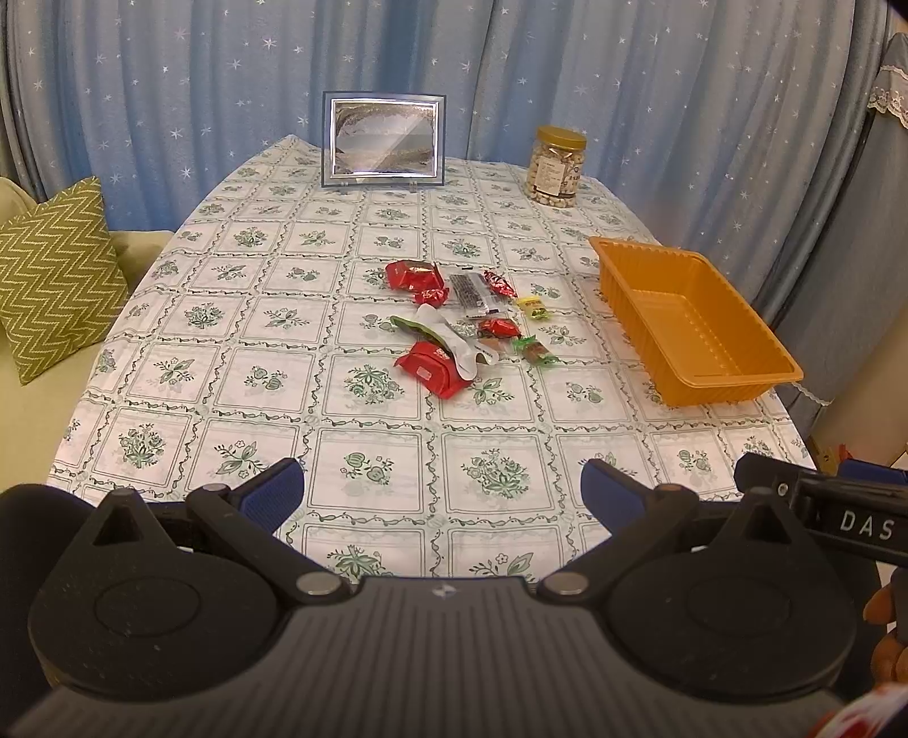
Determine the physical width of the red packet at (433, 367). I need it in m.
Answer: roughly 0.036 meters
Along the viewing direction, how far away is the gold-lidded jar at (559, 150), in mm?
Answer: roughly 685 millimeters
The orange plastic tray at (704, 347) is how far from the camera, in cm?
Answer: roughly 49.4 centimeters
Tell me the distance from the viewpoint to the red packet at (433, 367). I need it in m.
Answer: roughly 0.381 meters
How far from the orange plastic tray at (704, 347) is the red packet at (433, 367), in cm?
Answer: roughly 38.0 centimeters
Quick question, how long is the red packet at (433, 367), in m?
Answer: roughly 0.058 meters
